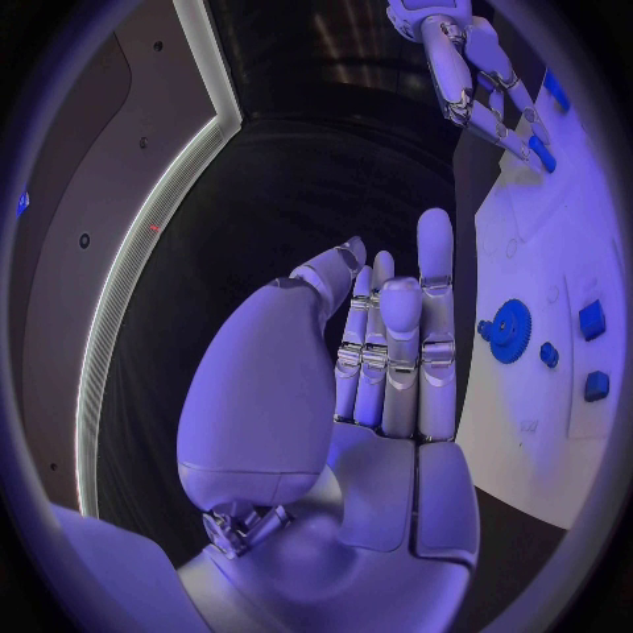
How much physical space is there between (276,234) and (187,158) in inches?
41.25

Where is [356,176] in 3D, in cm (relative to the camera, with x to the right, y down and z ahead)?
(17.3, -51.6, 71.4)

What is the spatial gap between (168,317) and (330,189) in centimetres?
93.4

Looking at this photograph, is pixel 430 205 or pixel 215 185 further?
pixel 215 185

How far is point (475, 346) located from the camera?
21.1cm

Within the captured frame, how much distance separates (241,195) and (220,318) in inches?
21.23

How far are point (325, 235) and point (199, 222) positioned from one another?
0.751 meters

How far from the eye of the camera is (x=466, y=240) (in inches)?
12.38

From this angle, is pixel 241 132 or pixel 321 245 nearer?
pixel 321 245

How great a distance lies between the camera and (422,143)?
28.61 inches

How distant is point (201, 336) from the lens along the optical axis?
65.7cm

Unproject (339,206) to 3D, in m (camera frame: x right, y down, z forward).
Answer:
(0.085, -0.365, 0.683)

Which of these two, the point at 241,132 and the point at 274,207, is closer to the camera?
the point at 274,207

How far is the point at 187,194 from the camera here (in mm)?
970

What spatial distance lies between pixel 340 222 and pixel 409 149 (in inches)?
22.68

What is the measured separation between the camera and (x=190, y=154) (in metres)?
0.911

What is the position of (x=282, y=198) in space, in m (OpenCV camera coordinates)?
(-0.166, -0.437, 0.748)

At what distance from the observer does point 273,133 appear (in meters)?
0.933

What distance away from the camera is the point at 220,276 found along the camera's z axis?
0.707 m

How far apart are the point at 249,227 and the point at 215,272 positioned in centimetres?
22.5

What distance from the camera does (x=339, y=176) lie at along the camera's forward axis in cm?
72.8
